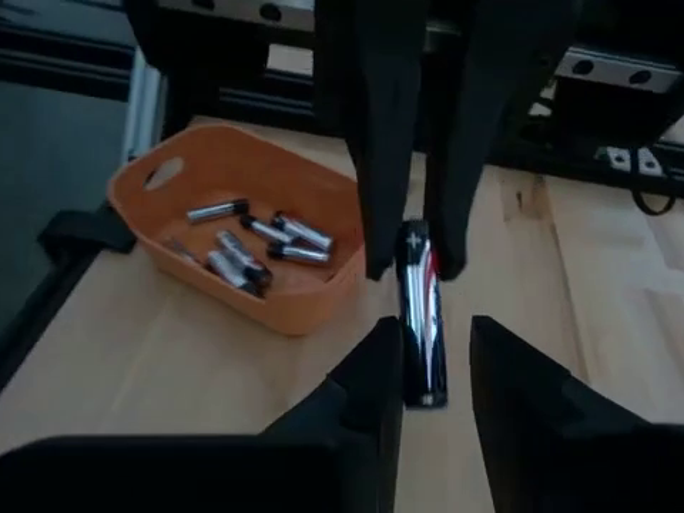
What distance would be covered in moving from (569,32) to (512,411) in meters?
0.108

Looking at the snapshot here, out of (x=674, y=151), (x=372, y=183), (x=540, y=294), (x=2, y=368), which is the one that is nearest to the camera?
(x=372, y=183)

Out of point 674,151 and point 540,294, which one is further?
point 674,151

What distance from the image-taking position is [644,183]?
420mm

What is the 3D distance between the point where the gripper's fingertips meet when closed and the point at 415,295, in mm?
10

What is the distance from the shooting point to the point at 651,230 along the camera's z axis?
391mm

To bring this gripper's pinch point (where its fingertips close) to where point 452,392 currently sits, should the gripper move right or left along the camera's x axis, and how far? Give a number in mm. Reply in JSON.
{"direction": "right", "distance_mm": 47}

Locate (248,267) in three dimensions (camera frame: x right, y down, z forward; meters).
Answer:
(-0.060, 0.007, 0.309)

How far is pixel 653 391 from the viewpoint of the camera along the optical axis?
284mm

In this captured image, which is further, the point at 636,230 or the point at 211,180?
the point at 636,230

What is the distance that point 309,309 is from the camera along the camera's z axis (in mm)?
271

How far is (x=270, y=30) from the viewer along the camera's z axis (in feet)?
0.516

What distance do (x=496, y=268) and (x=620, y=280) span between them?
0.102 metres

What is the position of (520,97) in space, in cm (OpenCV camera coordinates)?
(5.7, -5.0, 14.3)

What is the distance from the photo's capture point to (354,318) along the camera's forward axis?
0.308m

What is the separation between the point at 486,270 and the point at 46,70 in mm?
438

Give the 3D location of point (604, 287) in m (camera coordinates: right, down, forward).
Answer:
(0.203, 0.024, 0.342)

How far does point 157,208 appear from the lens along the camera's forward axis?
325 mm

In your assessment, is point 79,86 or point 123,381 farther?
point 79,86

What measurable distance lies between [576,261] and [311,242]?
0.211m

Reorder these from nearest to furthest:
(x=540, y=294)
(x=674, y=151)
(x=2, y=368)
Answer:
(x=2, y=368), (x=540, y=294), (x=674, y=151)

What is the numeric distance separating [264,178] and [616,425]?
0.311 meters

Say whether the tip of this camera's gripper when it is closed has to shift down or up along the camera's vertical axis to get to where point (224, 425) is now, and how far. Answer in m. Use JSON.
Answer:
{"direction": "down", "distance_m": 0.072}

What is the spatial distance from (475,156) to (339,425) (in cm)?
8.2

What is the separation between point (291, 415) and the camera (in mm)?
65

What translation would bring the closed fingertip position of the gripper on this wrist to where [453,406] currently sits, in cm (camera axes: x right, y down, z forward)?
(4.6, 7.0, 16.2)

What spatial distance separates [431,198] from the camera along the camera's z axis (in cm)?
11.8
